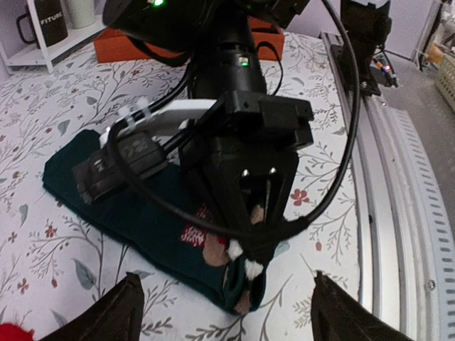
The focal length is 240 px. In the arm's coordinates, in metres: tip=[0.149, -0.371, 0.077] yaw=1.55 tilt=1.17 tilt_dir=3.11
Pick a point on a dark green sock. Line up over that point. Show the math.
Dark green sock: at (131, 220)
Spot straight below the gripper: (222, 310)
Error right in the image: about -0.073 m
Error up in the image: about 0.063 m
Image right, in the arm's axes = (cos(yaw), sin(yaw)) = (cos(1.55), sin(1.55)) = (0.021, 1.000)
Image up, in the arm's axes = (-sin(yaw), cos(yaw)) = (-1.000, 0.021)
Move = error right * image right + error up * image up = -0.073 * (0.021, 1.000) + 0.063 * (-1.000, 0.021) = (-0.065, -0.072) m
Target = tip + move = (0.149, -0.371) + (-0.065, -0.072) = (0.084, -0.443) m
Length of the move = sqrt((-0.065)^2 + (-0.072)^2) = 0.097 m
Lined up already (within 0.02 m)? 0.097 >= 0.02, so no
